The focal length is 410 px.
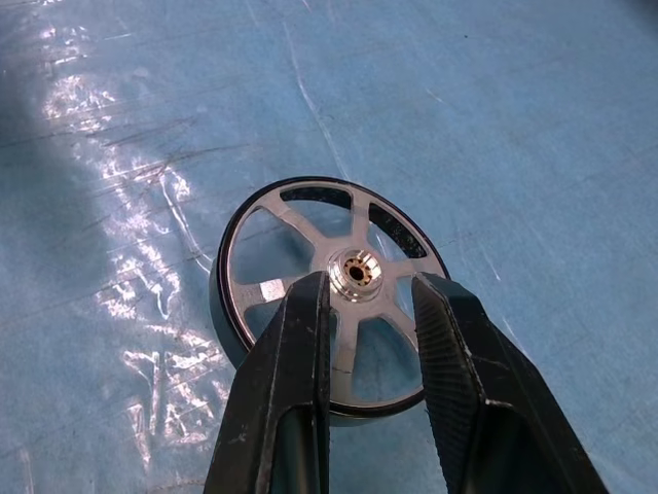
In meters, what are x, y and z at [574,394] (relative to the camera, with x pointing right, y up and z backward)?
(0.100, -0.059, -0.161)

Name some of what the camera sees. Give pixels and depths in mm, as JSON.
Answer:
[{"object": "spoked rotor", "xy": [346, 340], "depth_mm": 111}]

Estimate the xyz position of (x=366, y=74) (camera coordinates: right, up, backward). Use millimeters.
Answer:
(22, 90, -212)

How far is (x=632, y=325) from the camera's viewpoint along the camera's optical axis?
0.589 ft

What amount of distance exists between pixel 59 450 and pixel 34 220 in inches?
3.14

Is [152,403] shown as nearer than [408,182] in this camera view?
Yes

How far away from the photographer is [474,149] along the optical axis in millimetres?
205

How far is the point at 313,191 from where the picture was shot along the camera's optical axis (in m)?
0.136

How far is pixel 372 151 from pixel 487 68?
106 millimetres

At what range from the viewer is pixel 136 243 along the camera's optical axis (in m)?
0.148

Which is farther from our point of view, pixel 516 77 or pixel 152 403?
pixel 516 77

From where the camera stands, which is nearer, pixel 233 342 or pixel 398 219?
pixel 233 342

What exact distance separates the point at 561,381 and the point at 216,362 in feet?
0.444

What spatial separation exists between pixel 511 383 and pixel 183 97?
17.6 cm

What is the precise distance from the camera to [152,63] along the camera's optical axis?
0.619ft

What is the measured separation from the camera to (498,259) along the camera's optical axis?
0.179 m

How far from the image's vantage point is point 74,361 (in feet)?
0.419

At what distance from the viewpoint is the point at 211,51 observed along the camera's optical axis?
7.80 inches
